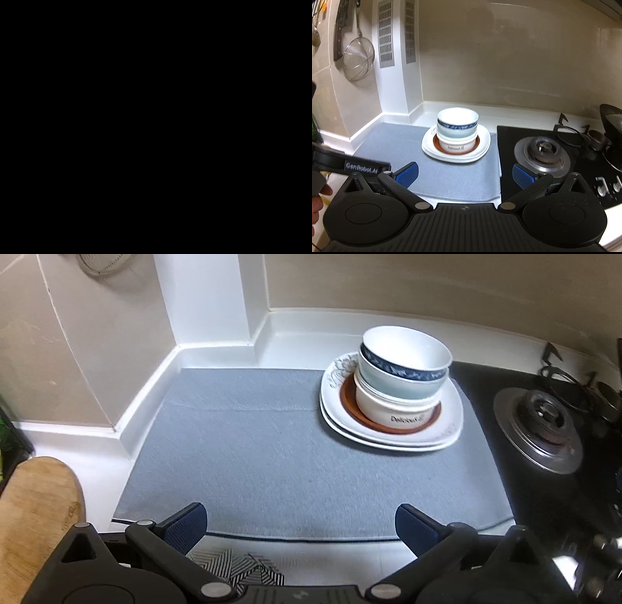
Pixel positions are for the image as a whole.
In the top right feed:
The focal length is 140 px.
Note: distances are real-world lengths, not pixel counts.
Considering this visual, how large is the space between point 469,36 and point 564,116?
562mm

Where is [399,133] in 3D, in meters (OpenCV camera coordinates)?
(-0.249, 0.015, 0.522)

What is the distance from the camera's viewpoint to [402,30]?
1.327 feet

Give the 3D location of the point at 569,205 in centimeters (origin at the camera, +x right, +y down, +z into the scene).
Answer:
(4.9, 3.5, 4.8)

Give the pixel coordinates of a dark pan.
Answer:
(612,124)

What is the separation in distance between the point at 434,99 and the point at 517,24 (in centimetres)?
50.8

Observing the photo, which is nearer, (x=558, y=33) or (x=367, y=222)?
(x=367, y=222)

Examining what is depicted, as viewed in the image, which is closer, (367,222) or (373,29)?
(367,222)

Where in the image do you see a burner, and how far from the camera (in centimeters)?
[542, 153], 38.7 centimeters

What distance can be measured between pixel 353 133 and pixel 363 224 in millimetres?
533

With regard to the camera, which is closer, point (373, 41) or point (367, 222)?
point (367, 222)

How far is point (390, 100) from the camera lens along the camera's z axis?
54.9cm

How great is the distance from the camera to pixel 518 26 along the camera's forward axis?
1.473ft

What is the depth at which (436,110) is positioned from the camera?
69.0 centimetres

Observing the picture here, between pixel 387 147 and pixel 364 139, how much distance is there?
122 millimetres

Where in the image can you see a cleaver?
[340, 34]

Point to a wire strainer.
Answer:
[358, 56]

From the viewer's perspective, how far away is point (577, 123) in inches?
23.00

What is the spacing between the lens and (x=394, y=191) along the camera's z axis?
6.6 centimetres

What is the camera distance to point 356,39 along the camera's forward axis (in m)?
0.304

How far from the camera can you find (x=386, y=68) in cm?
47.5
